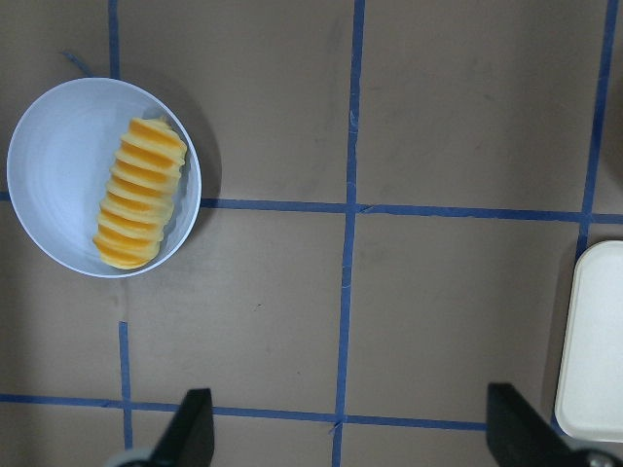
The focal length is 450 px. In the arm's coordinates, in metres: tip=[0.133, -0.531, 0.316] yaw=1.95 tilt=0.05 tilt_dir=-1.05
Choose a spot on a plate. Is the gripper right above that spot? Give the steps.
Plate: pixel (65, 141)
Going straight down, the gripper lands at: (341, 256)
Gap right in the picture ≈ -0.279 m
Gap up in the picture ≈ 0.127 m
Picture right, in the arm's axes = (cos(yaw), sin(yaw)) = (cos(1.95), sin(1.95)) = (-0.370, 0.929)
Picture up, in the arm's axes = (-sin(yaw), cos(yaw)) = (-0.929, -0.370)
Move = gap right × picture right + gap up × picture up = -0.279 × (-0.370, 0.929) + 0.127 × (-0.929, -0.370) = (-0.015, -0.306) m
Target = tip + move = (0.133, -0.531) + (-0.015, -0.306) = (0.118, -0.837) m
Distance to move = √((-0.015)² + (-0.306)²) = 0.306 m
Lined up (within 0.02 m)? 0.306 ≥ 0.02, so no
